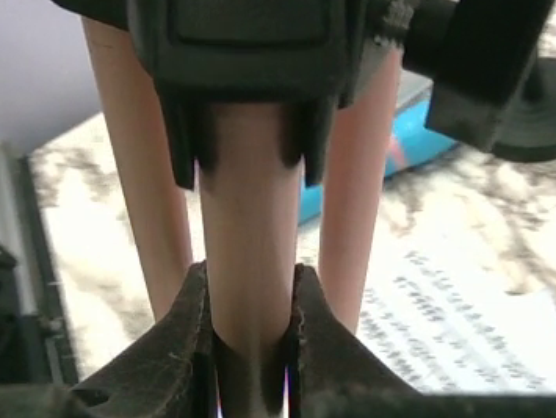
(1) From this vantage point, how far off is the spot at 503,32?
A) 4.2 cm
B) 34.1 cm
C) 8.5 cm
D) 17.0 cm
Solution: C)
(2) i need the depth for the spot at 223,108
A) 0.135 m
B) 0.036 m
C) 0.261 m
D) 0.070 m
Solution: D)
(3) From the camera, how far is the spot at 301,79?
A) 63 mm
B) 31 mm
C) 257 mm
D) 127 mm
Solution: A)
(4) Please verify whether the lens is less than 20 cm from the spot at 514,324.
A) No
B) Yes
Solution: A)
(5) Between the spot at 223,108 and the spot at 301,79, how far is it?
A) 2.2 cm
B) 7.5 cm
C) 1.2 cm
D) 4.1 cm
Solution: C)
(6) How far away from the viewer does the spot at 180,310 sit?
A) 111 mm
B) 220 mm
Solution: A)
